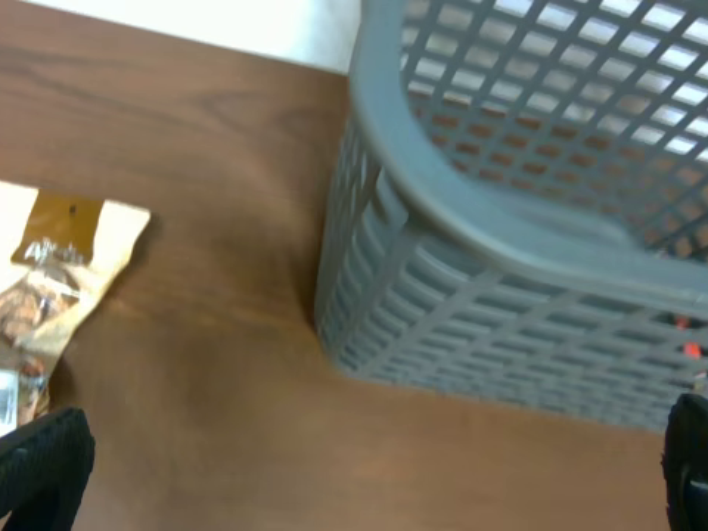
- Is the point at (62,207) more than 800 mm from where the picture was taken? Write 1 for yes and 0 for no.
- 0
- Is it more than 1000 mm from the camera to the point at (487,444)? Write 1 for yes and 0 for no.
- 0
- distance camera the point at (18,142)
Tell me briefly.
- Roughly 411 mm.
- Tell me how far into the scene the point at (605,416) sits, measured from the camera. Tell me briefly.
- The point at (605,416) sits about 417 mm away.
